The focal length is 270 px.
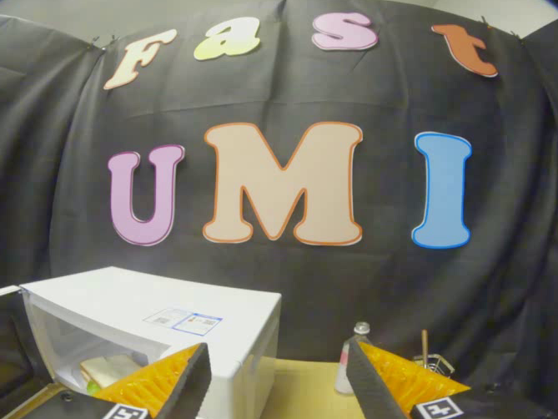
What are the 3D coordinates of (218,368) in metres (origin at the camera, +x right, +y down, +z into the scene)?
(-0.058, 0.170, 0.209)

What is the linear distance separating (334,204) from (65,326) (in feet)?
2.157

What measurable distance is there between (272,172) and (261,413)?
1.871 feet

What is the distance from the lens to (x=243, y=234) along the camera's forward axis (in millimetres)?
600

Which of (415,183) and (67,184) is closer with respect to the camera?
(415,183)

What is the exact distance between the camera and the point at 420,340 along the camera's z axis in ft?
1.713

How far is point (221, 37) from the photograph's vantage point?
2.286ft

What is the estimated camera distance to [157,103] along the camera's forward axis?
70.4 cm

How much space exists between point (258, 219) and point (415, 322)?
47.0cm

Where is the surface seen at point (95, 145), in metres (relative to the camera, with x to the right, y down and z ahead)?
(-0.625, -0.268, 0.741)

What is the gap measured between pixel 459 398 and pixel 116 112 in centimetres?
103.3

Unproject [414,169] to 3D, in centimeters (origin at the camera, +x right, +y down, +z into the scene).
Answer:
(30.7, -11.1, 55.4)

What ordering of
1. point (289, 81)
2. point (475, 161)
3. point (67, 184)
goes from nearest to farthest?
point (475, 161)
point (289, 81)
point (67, 184)

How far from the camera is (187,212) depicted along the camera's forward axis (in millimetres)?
638

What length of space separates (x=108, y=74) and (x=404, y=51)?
105.7 centimetres

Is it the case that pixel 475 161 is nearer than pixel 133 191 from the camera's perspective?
Yes

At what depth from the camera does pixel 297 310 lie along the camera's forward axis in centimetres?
57.5

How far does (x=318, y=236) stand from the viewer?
0.574m

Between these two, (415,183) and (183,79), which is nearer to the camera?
(415,183)

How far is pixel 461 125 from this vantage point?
0.539 meters

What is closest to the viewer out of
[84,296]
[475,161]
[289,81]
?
[84,296]

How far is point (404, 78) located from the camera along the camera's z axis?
22.60 inches

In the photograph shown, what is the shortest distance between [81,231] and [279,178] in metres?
0.694
